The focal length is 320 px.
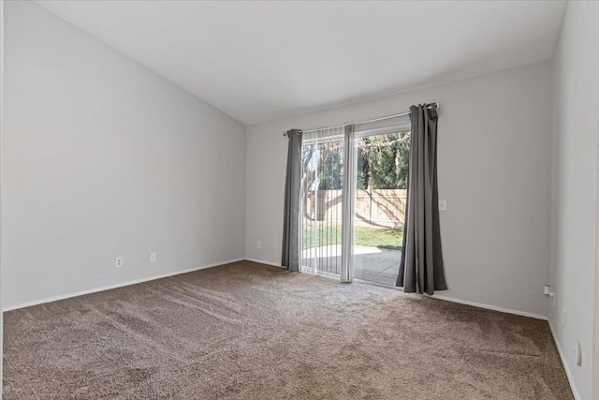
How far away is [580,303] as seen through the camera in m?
1.75

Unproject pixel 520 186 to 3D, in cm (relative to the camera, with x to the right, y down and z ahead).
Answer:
(205, -12, 297)

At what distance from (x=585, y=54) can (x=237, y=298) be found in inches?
132

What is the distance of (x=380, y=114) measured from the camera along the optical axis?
153 inches

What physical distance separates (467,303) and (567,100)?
2.03m

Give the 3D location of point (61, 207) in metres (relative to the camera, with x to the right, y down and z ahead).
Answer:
(-2.51, 0.08, 3.38)

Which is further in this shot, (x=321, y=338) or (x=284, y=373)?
(x=321, y=338)

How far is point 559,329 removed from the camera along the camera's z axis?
7.68 feet

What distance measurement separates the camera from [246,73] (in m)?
3.81

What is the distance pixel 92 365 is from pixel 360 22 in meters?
3.26

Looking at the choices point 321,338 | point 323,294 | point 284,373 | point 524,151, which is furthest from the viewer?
point 323,294

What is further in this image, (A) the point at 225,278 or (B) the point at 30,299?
(A) the point at 225,278

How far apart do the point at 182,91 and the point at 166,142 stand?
796mm

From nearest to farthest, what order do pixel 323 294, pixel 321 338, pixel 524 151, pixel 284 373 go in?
pixel 284 373 < pixel 321 338 < pixel 524 151 < pixel 323 294

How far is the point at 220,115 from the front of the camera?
16.4 feet

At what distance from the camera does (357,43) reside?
298 cm

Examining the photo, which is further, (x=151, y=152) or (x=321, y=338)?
(x=151, y=152)

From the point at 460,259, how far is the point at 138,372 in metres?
3.00

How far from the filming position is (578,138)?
1.88 m

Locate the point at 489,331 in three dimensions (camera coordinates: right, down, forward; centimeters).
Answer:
(155, 107, 263)

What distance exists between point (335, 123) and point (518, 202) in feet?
7.62

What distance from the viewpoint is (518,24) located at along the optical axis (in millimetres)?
2496

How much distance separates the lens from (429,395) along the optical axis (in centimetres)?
182
